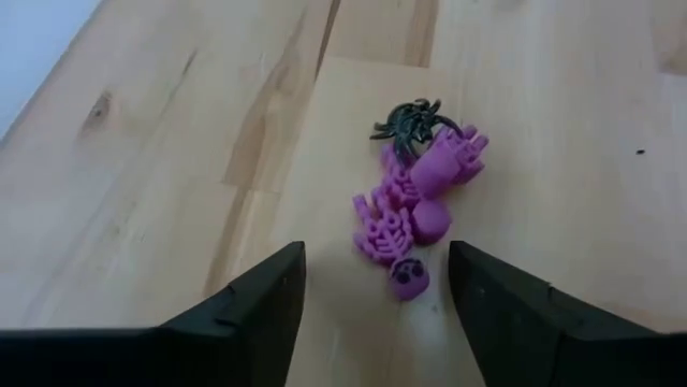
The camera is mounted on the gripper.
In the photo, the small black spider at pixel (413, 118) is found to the right of the gripper.
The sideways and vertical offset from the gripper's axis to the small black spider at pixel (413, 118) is 1.2 cm to the right and 4.0 cm up.
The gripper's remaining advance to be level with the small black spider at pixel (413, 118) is 2.3 cm.
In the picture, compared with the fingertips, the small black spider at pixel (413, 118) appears higher.
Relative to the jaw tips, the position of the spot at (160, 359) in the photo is lower.
